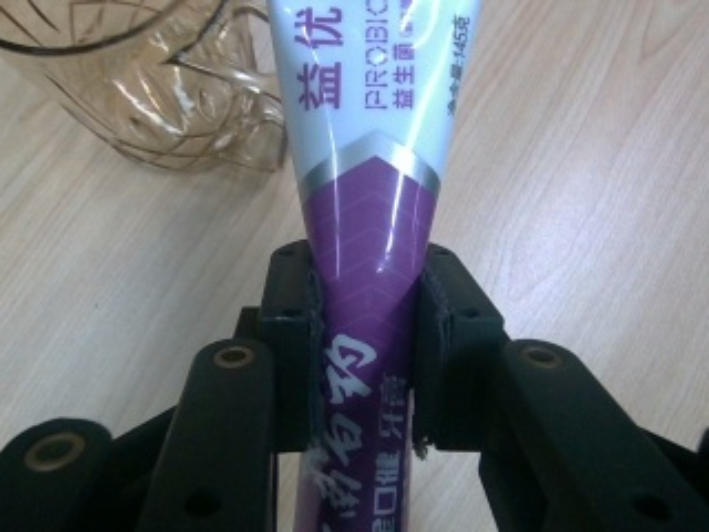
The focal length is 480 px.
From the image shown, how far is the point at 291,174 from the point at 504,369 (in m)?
0.15

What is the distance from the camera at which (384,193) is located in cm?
8.2

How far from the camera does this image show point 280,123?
0.20m

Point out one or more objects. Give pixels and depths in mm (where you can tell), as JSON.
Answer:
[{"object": "glass mug", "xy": [145, 76]}, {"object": "counter", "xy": [621, 167], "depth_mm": 219}, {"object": "toothpaste tube", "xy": [366, 142], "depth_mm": 79}]

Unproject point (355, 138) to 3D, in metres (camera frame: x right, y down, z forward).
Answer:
(0.000, -0.021, 0.079)

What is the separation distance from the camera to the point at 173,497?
4.8cm

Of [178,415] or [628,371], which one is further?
[628,371]

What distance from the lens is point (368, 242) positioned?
85 millimetres

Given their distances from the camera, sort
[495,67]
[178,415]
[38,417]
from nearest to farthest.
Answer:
[178,415], [38,417], [495,67]

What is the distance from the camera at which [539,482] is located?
0.195 feet

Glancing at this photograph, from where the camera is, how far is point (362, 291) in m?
0.09

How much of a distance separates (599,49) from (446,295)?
0.20m

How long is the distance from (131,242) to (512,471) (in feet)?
0.59

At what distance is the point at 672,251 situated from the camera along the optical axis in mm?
216

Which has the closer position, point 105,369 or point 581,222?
point 105,369

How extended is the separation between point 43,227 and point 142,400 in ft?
0.28

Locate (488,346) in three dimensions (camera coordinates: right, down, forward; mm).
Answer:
(21, 13, 79)

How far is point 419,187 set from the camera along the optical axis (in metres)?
0.08
